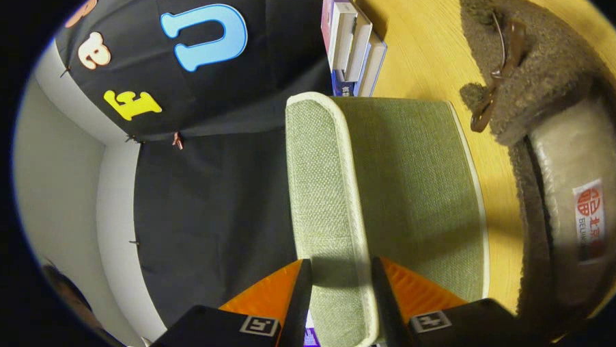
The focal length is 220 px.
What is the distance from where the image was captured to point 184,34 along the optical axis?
563 millimetres

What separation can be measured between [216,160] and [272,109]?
43.7 cm

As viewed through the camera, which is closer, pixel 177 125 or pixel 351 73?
pixel 351 73

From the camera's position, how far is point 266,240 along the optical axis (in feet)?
3.38

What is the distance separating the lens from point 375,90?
1.411 ft

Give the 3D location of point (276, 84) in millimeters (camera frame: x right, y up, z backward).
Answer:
(-158, 472, -971)

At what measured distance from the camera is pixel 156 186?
3.769ft

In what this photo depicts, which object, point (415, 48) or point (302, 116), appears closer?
point (302, 116)

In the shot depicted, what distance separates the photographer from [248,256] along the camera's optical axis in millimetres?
1012

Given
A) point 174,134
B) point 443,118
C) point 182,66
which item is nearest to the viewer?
point 443,118

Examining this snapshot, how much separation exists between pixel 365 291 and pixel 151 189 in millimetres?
1445

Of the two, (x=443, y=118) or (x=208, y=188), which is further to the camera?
(x=208, y=188)

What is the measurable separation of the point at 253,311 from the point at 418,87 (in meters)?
0.34

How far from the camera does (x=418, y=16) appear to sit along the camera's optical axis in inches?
8.22

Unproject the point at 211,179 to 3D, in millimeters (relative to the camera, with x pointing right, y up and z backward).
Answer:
(-527, -35, -1148)

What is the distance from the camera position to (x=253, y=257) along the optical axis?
3.313ft

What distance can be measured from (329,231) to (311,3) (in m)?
0.77

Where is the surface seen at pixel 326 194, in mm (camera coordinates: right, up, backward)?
(12, -15, -144)

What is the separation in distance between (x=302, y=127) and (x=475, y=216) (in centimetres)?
18.7

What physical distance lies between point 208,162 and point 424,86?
46.24 inches

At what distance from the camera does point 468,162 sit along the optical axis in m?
0.18

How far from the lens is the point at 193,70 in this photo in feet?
2.55

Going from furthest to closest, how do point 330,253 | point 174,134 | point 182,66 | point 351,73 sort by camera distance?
point 174,134 > point 182,66 > point 351,73 > point 330,253
